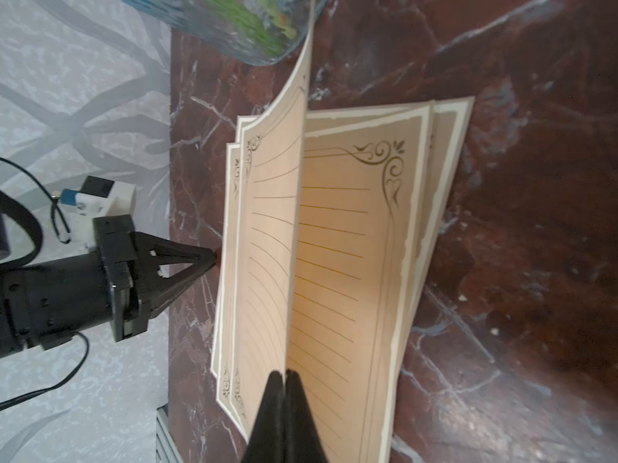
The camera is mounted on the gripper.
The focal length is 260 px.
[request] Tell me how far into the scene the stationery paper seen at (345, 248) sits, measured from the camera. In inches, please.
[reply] 6.1 inches
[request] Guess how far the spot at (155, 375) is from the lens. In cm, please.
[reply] 43.1 centimetres
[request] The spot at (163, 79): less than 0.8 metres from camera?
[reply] yes
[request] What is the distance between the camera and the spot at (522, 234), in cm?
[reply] 10.8 centimetres
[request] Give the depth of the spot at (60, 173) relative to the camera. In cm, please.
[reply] 31.8 centimetres
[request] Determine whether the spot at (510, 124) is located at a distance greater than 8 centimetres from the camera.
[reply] yes
